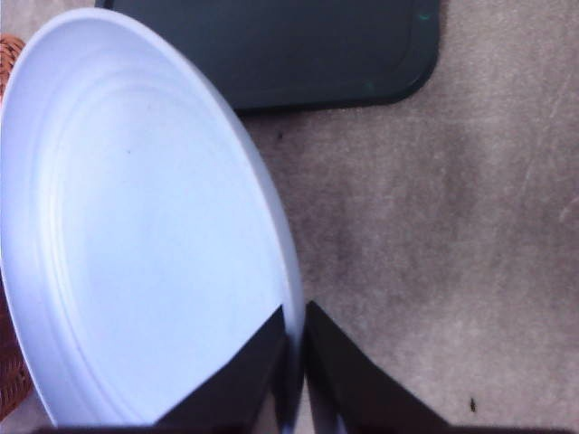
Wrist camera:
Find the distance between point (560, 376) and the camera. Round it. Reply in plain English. Point (560, 376) sits about 16 centimetres away.
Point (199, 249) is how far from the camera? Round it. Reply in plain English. Roughly 15 centimetres from the viewpoint.
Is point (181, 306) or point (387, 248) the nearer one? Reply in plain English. Point (181, 306) is the nearer one.
